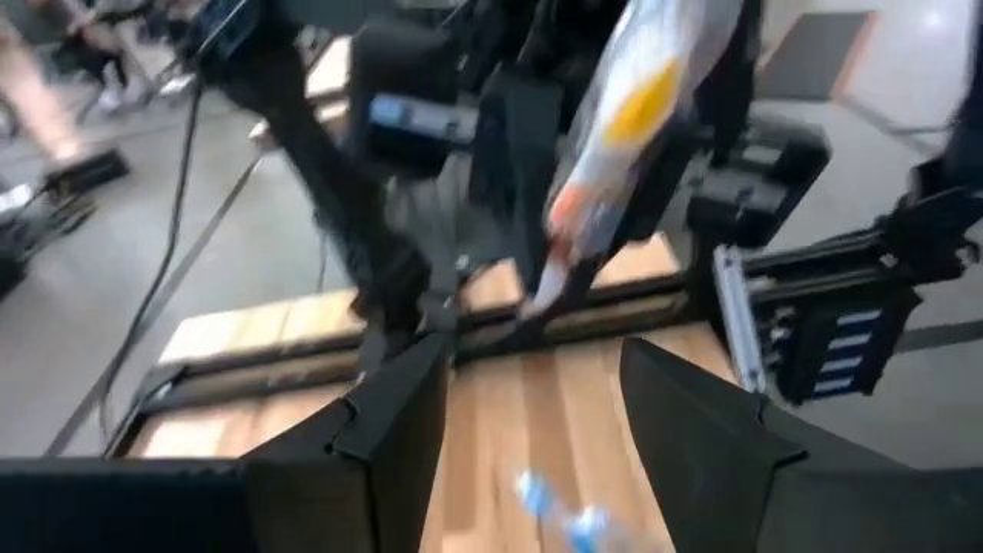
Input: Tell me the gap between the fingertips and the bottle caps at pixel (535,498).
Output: About 0.402 m
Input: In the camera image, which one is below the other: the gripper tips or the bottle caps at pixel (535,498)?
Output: The bottle caps at pixel (535,498)
